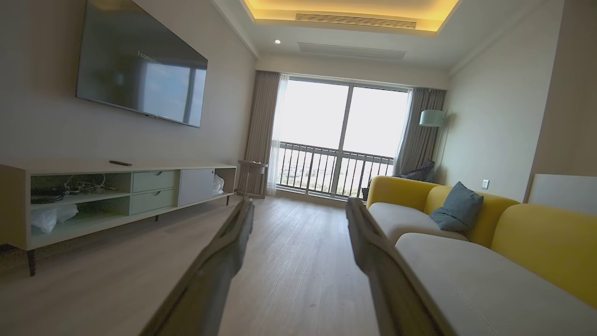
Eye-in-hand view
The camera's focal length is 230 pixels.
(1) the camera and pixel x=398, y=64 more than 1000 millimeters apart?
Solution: yes
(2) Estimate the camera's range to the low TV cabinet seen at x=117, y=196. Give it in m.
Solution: about 1.311 meters
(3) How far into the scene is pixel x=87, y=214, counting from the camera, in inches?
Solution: about 52.5 inches
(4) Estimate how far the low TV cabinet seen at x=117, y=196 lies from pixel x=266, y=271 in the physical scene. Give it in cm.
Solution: about 97.6 centimeters
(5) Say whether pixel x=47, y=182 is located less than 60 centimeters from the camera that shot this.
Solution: no
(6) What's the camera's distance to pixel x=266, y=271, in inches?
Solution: about 54.5 inches
